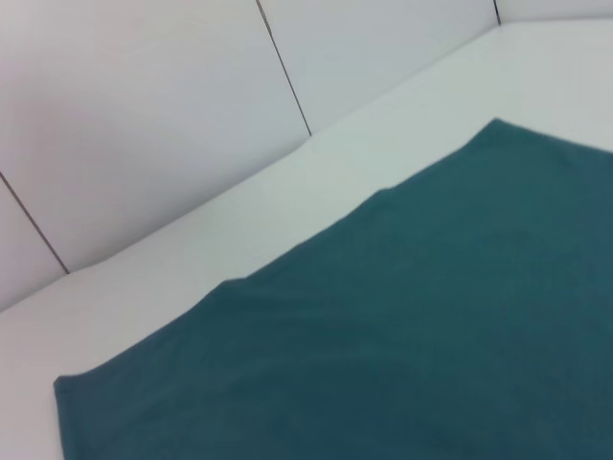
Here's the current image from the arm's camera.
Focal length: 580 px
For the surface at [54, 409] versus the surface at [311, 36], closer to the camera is the surface at [54, 409].
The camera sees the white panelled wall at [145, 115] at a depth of 765 mm.
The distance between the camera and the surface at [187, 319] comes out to 563 mm.
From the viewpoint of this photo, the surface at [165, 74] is 761 mm away.
